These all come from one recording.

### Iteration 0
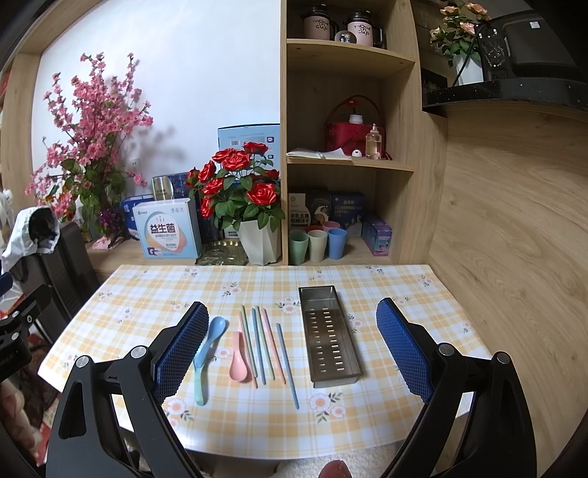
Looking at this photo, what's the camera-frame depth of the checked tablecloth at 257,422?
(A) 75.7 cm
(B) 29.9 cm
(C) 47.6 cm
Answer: B
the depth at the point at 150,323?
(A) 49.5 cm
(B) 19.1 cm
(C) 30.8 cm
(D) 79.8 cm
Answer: A
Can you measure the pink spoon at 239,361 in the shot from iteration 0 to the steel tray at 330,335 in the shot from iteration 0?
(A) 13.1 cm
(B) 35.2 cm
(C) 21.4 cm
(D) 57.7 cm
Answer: C
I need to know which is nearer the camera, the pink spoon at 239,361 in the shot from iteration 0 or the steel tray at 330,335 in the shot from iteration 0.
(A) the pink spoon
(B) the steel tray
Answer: A

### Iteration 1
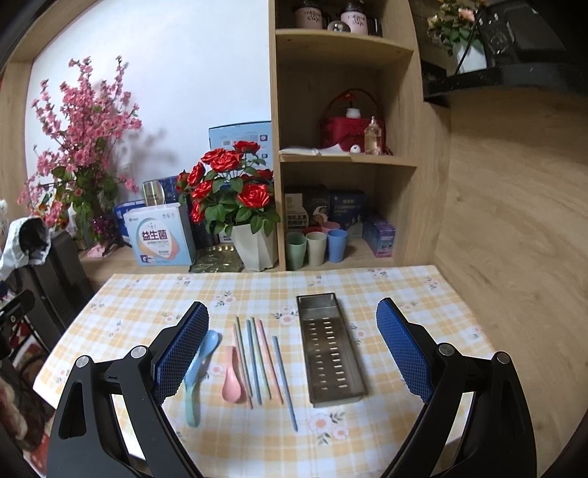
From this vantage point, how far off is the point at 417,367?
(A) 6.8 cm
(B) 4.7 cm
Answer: A
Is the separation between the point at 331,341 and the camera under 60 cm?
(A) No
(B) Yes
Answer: B

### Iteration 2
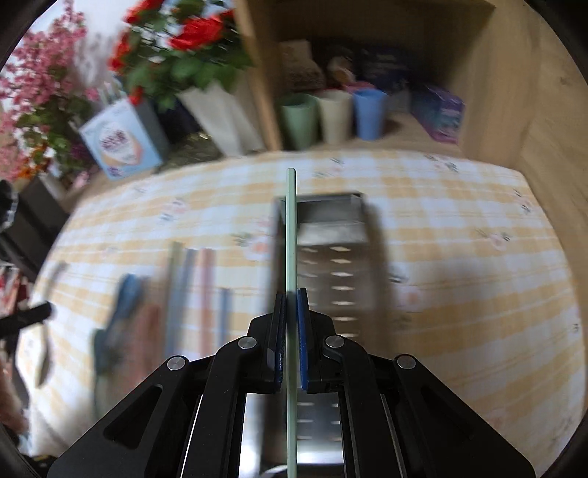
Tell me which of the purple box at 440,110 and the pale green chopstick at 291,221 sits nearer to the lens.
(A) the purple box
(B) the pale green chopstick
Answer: B
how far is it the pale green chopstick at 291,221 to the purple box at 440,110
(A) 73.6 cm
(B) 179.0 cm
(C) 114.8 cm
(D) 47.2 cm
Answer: D
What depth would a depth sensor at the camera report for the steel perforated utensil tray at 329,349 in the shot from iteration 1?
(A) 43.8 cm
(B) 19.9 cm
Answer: A
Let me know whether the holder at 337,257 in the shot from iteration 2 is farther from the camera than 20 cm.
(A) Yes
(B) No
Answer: A
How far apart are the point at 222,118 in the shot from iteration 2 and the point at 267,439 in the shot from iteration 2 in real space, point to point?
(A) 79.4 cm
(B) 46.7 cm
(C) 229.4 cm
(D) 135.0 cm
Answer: B
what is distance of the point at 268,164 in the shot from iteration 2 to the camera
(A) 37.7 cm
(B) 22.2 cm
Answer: A
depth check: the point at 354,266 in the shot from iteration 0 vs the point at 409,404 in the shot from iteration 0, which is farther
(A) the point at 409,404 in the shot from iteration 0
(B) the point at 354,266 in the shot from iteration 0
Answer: B
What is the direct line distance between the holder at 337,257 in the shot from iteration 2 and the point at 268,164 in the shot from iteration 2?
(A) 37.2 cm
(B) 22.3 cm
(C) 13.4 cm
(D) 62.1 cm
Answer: B
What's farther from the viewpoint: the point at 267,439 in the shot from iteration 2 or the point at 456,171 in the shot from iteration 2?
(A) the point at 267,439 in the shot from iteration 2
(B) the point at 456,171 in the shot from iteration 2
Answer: B
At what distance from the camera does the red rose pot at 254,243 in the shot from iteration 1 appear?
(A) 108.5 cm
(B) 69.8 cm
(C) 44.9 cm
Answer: B
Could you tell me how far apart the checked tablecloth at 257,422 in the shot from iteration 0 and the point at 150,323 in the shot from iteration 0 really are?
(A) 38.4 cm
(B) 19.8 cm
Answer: A
